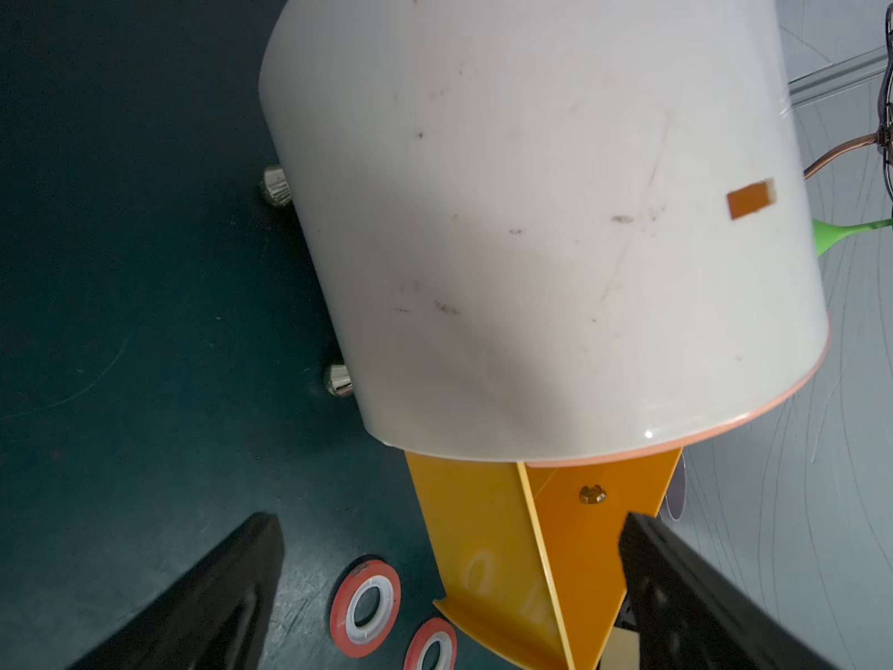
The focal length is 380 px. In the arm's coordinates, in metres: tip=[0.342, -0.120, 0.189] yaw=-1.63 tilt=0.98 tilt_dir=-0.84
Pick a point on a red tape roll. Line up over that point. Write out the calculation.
Red tape roll: at (356, 640)
Where the gripper would land: (234, 457)
Error right in the image ~ 0.085 m
Error up in the image ~ -0.123 m
Image right, in the arm's axes = (cos(yaw), sin(yaw)) = (cos(-1.63), sin(-1.63)) = (-0.059, -0.998)
Image up, in the arm's axes = (-sin(yaw), cos(yaw)) = (0.998, -0.059)
Move = error right * image right + error up * image up = 0.085 * (-0.059, -0.998) + (-0.123) * (0.998, -0.059) = (-0.128, -0.078) m
New position = tip + move = (0.342, -0.120) + (-0.128, -0.078) = (0.214, -0.198) m
Length of the move = sqrt((-0.128)**2 + (-0.078)**2) = 0.150 m
Already lined up (within 0.02 m)? 0.150 >= 0.02, so no
